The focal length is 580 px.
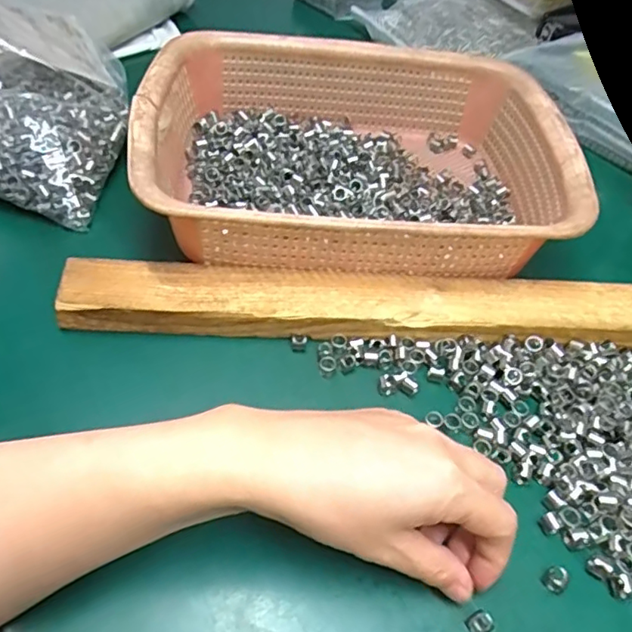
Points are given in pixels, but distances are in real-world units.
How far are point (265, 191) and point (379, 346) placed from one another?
0.150m

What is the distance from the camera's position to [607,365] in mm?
355

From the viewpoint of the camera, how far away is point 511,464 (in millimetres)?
318

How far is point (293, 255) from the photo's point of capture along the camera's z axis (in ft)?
1.198

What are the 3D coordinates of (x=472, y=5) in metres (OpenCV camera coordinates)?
(0.166, -0.329, 0.611)

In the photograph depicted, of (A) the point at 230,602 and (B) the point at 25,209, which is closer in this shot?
(A) the point at 230,602

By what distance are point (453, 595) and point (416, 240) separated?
0.638 feet

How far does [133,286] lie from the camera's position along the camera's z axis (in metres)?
0.357

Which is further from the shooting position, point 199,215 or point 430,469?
point 199,215

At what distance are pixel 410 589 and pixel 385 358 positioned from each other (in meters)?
0.132

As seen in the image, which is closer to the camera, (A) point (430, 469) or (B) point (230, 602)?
(A) point (430, 469)

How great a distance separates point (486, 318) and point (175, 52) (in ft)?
0.963

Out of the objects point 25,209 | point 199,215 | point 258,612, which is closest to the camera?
point 258,612

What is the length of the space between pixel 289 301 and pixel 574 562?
21.1 centimetres

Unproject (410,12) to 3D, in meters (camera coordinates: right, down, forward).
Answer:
(0.099, -0.316, 0.599)

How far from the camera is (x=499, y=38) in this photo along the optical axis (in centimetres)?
59.0

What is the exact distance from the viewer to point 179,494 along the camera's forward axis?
231 mm

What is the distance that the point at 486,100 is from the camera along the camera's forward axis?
1.557 ft

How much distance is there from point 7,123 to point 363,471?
14.45 inches

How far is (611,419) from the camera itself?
333 millimetres

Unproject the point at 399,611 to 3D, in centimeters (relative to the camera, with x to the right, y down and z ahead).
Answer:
(4.0, 14.0, 27.4)

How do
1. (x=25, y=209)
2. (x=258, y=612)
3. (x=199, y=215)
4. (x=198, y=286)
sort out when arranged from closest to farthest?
(x=258, y=612) < (x=199, y=215) < (x=198, y=286) < (x=25, y=209)

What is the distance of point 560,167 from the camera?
388 millimetres
